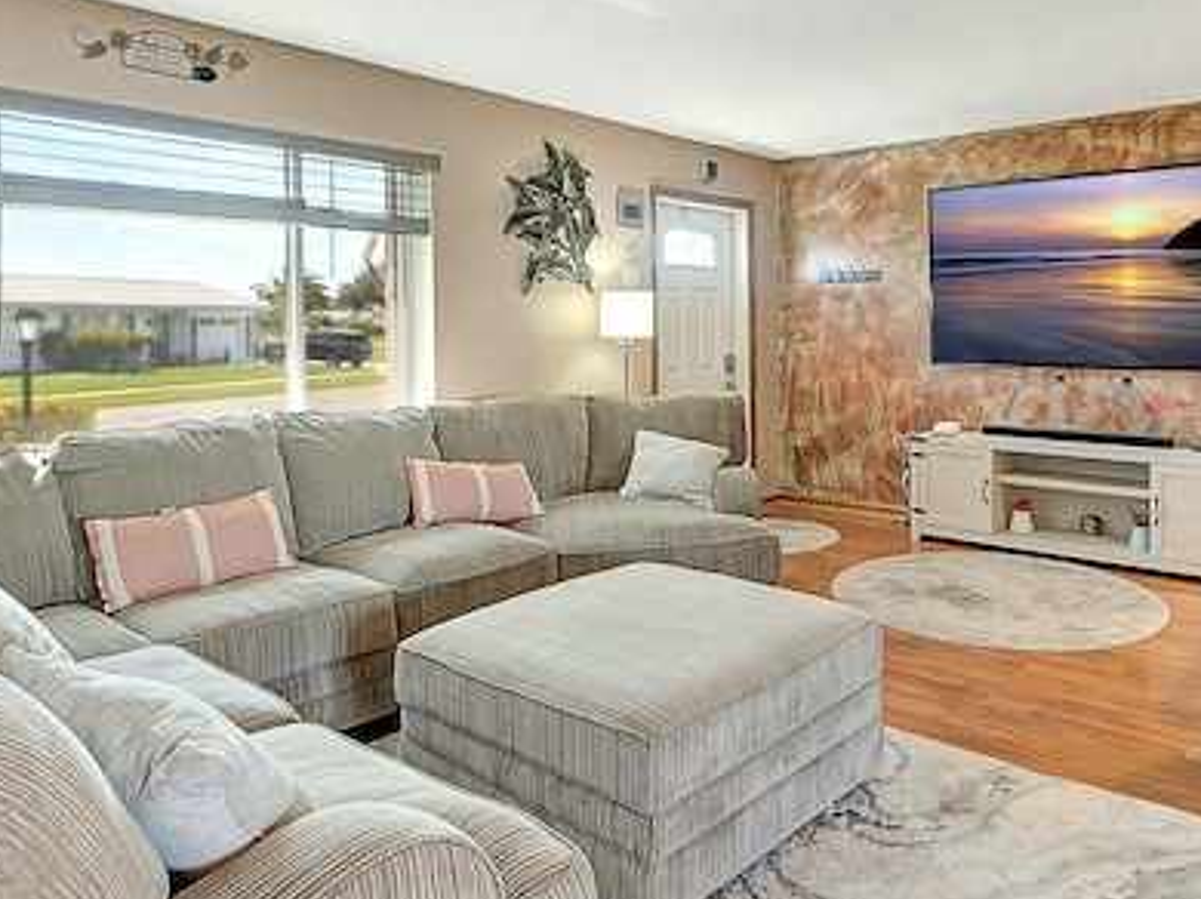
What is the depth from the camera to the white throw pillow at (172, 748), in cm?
122.5
